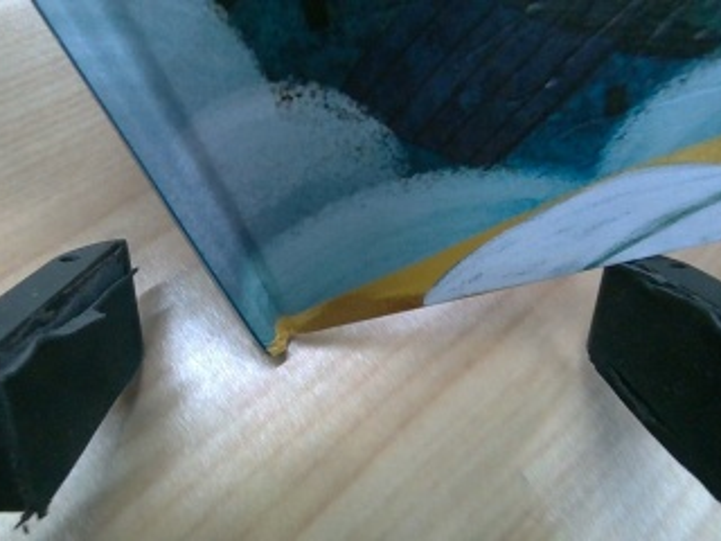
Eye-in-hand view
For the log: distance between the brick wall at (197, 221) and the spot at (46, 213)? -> no brick wall in this image
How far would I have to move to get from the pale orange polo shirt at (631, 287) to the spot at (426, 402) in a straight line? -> not found
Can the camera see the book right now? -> yes
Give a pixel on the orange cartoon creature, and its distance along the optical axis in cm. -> not in the image
